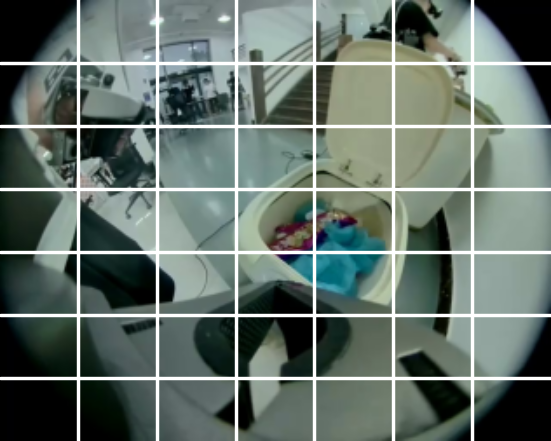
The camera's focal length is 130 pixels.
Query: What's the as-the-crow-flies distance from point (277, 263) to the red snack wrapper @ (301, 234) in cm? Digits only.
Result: 15.5
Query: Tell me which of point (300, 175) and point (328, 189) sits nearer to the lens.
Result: point (300, 175)
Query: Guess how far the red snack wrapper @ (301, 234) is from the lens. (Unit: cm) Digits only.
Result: 26.7
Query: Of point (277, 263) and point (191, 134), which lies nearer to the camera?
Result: point (277, 263)
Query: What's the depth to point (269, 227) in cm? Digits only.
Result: 26.2
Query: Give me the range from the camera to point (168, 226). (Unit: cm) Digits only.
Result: 109.6
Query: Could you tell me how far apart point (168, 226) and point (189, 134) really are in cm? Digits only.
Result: 254.8
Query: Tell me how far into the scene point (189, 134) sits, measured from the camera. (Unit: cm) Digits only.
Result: 240.1
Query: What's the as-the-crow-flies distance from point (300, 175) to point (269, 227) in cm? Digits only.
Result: 12.4
